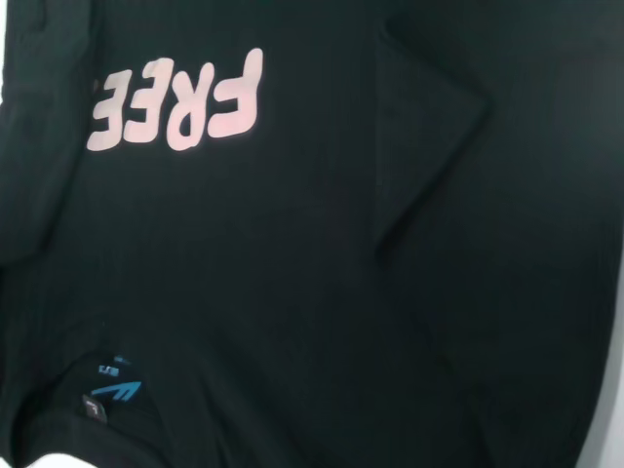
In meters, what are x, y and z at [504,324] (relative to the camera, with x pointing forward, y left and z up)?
(0.207, -0.065, -0.031)

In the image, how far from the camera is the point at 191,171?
12.83 inches

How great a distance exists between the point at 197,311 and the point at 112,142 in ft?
0.471

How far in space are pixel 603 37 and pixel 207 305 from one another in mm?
208

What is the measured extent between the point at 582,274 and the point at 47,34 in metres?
0.431

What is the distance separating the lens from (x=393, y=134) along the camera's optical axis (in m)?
0.248

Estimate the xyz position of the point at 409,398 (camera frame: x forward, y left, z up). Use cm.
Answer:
(22.3, -3.4, -6.1)

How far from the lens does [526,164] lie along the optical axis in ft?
0.700

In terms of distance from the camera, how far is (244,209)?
295 millimetres

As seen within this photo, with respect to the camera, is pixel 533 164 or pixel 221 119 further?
pixel 221 119

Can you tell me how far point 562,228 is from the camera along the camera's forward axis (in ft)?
0.662

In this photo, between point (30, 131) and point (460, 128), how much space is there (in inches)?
13.54

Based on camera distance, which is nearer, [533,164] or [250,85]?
[533,164]

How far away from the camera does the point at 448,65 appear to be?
0.240 m

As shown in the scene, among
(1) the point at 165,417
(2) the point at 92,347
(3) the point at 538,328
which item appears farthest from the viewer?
(2) the point at 92,347

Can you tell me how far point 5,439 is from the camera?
0.374 m

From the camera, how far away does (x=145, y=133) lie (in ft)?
1.181
